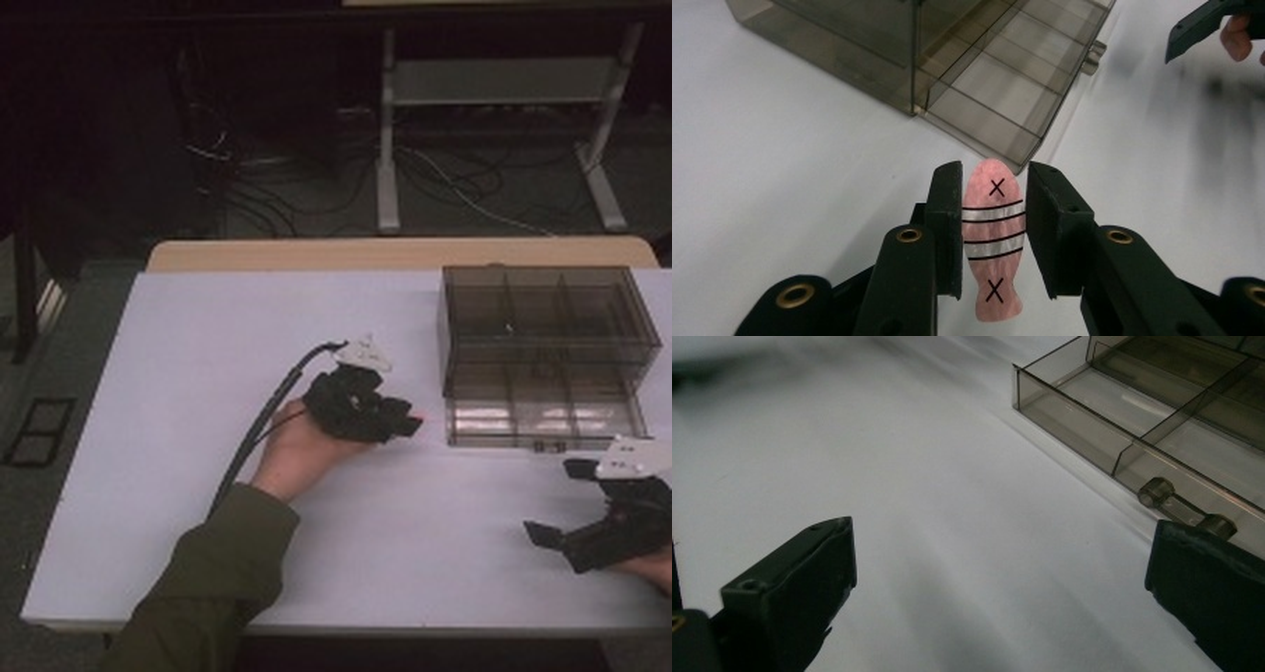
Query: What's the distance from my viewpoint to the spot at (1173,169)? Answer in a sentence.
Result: The distance from the camera to the spot at (1173,169) is 196 mm.
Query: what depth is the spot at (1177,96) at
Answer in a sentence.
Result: The range from the camera to the spot at (1177,96) is 236 mm.
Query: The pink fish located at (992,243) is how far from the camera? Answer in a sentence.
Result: Judging by eye, the pink fish located at (992,243) is 88 mm from the camera.
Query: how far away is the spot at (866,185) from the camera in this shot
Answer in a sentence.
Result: The z-distance from the camera to the spot at (866,185) is 151 mm.
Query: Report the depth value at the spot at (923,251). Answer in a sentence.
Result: The range from the camera to the spot at (923,251) is 62 mm.
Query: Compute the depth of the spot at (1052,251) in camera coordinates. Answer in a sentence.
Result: From the viewpoint of this photo, the spot at (1052,251) is 75 mm away.
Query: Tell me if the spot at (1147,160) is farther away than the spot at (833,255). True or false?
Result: true
